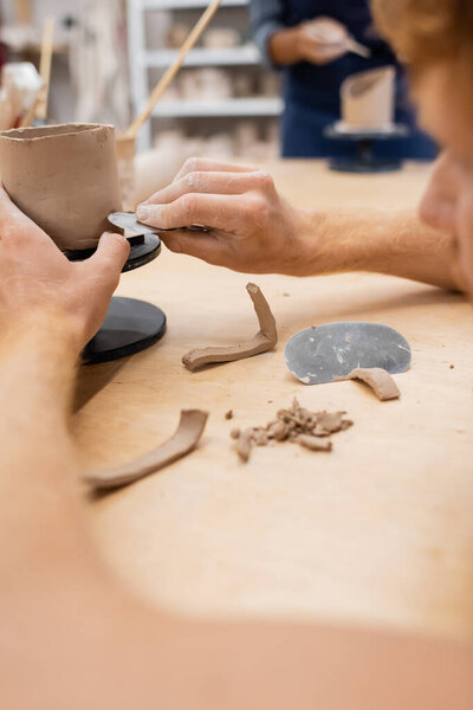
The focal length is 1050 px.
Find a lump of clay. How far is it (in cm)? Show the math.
Location: (156, 456)
Edges: (96, 489), (206, 423)
Size in the image = sqrt((206 - 96)**2 + (489 - 423)**2) = 128 px
Actual size ~ 8.8 cm
Distance = focal length * actual size / size in the image = 1050 * 8.8 / 128 = 72.2 cm
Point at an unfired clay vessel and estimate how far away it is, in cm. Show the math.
Location: (368, 99)
Edges: (356, 129), (383, 66)
Size in the image = sqrt((383 - 356)**2 + (129 - 66)**2) = 69 px
Actual size ~ 10.5 cm
Distance = focal length * actual size / size in the image = 1050 * 10.5 / 69 = 159.8 cm
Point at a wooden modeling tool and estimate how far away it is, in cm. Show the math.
Location: (44, 75)
Edges: (31, 124), (52, 18)
Size in the image = sqrt((52 - 31)**2 + (124 - 18)**2) = 108 px
Actual size ~ 13.4 cm
Distance = focal length * actual size / size in the image = 1050 * 13.4 / 108 = 130.3 cm
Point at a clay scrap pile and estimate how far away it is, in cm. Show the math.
Location: (293, 430)
Edges: (232, 438), (350, 420)
Size in the image = sqrt((350 - 232)**2 + (438 - 420)**2) = 119 px
Actual size ~ 8.4 cm
Distance = focal length * actual size / size in the image = 1050 * 8.4 / 119 = 74.1 cm
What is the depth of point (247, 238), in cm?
86.0
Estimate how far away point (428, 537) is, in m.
0.649
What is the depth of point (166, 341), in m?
0.899
